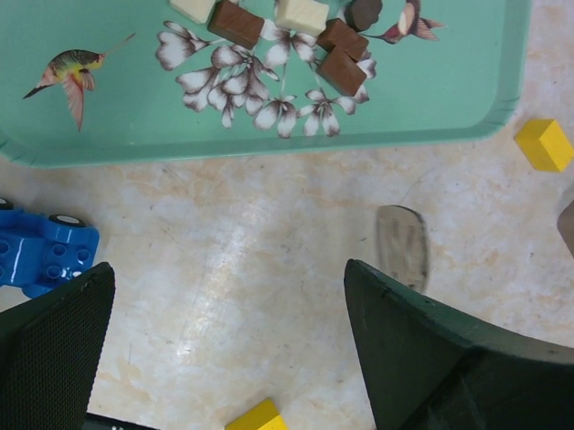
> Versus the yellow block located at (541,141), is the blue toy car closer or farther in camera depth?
closer
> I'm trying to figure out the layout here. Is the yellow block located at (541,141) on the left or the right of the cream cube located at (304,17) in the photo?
right
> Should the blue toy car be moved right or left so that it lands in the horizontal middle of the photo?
right
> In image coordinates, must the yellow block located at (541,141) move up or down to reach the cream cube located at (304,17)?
up
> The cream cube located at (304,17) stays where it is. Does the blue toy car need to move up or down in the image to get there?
up
